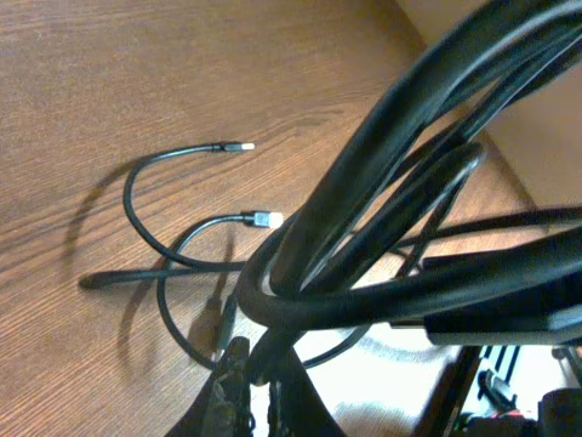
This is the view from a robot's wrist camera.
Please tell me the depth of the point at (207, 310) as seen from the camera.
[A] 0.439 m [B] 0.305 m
[B] 0.305 m
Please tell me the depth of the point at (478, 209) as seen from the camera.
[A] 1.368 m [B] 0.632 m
[B] 0.632 m
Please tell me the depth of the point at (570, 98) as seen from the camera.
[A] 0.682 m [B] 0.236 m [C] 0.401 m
[A] 0.682 m
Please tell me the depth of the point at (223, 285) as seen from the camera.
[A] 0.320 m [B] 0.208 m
[A] 0.320 m
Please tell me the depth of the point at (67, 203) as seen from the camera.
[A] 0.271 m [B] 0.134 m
[A] 0.271 m
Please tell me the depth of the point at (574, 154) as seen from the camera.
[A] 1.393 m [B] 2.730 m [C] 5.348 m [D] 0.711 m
[D] 0.711 m
